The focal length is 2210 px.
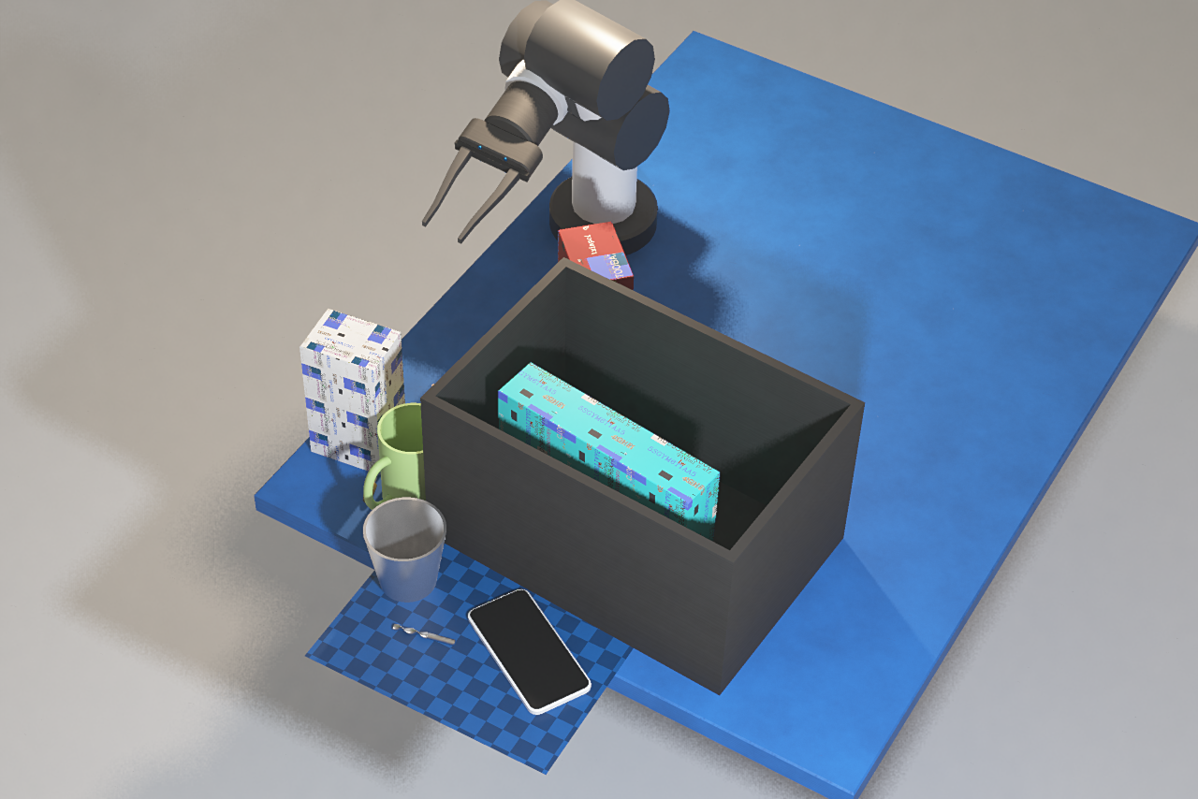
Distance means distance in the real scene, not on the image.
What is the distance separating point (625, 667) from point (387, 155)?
5.680 feet

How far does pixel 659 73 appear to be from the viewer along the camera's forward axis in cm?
300.1

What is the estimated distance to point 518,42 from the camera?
8.538ft

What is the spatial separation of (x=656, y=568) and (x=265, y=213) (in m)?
1.71

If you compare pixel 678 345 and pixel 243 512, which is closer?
pixel 678 345

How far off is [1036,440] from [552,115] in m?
0.68

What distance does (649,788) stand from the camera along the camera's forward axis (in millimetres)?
2971

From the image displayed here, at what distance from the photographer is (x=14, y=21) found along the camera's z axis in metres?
4.08

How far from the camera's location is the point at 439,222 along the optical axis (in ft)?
12.25

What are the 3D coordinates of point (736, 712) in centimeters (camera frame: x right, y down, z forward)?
(14.2, 32.4, 228.3)

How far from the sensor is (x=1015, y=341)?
266.3 centimetres

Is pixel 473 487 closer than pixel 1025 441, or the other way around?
pixel 473 487

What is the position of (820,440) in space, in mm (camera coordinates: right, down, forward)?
(236, 43, 2348)

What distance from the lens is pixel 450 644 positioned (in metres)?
2.33

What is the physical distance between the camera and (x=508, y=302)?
2.69 m

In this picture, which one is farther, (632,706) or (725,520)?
(632,706)

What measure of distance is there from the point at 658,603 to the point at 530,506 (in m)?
0.17

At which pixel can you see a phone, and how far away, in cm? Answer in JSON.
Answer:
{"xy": [529, 651], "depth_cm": 232.0}
